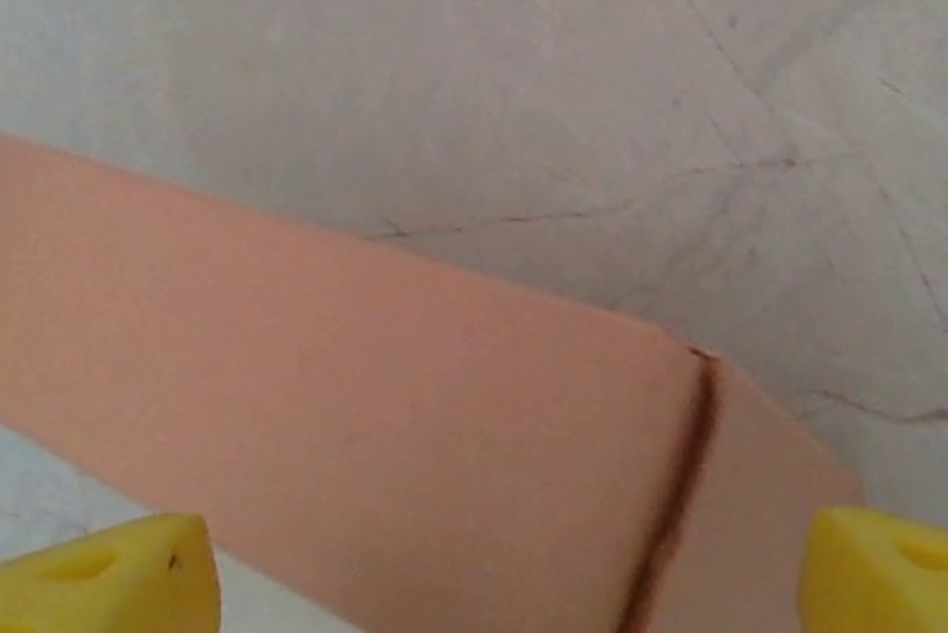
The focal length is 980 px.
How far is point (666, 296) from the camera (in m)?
0.205
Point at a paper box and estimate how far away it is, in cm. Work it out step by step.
Location: (509, 477)
Endpoints: (280, 582), (438, 267)
Size in pixels = sqrt((438 - 280)^2 + (582 - 267)^2) = 352 px
Physical size ≈ 4.1 cm
Distance from the camera = focal length * physical size / size in pixels = 980 * 4.1 / 352 = 11.4 cm
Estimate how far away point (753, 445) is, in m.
0.114
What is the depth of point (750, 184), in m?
0.197
